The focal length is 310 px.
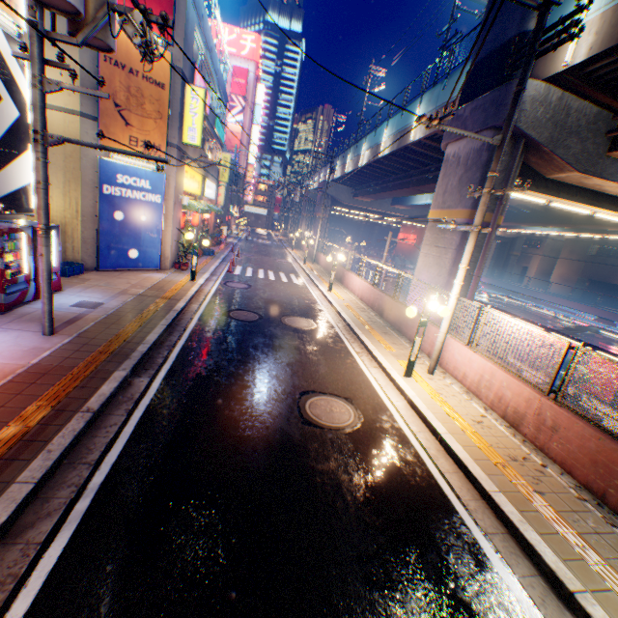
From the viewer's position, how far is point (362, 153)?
91.8 feet

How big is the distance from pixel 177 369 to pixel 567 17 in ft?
36.2

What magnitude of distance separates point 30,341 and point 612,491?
11191 millimetres

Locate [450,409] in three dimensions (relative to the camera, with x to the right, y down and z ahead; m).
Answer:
(3.26, 2.33, 7.13)

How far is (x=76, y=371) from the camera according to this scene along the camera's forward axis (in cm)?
592

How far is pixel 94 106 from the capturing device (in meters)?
11.3

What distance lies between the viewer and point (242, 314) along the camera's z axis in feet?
38.4

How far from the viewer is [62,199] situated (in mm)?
11758

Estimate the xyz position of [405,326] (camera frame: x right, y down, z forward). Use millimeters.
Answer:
(3712, 690, 11938)

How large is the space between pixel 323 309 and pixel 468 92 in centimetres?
1078

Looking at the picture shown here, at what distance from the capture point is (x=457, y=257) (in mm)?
12188

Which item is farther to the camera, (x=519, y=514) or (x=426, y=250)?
(x=426, y=250)

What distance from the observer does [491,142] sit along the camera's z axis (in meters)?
7.32

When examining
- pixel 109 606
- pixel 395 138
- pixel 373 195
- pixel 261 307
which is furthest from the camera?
pixel 373 195

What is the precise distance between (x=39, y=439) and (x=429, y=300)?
1023 centimetres

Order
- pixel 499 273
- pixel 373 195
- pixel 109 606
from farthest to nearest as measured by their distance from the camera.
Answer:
pixel 499 273 → pixel 373 195 → pixel 109 606

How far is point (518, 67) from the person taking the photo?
7387 mm

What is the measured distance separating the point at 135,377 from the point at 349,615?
17.9 feet

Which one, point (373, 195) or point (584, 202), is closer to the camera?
point (584, 202)

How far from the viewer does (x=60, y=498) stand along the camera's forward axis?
3.72 meters

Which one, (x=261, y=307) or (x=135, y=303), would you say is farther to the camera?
(x=261, y=307)

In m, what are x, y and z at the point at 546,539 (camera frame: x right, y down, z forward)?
(3.22, 3.13, 4.20)

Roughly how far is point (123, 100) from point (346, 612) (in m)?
15.9
